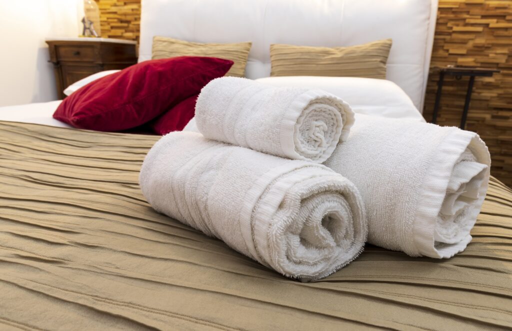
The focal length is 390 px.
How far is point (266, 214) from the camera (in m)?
0.516
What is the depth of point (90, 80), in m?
1.893
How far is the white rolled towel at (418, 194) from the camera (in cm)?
56.2
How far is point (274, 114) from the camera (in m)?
0.598
